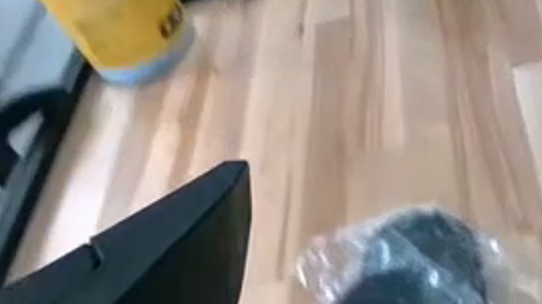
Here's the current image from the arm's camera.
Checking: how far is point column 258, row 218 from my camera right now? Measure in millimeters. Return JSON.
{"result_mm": 492}
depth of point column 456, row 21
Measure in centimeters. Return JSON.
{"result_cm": 54.8}
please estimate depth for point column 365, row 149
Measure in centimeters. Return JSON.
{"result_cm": 49.4}
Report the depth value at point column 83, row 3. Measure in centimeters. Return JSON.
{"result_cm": 59.3}
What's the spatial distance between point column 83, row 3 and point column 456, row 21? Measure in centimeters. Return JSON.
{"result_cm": 32.9}
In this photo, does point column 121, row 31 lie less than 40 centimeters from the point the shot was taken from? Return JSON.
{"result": false}
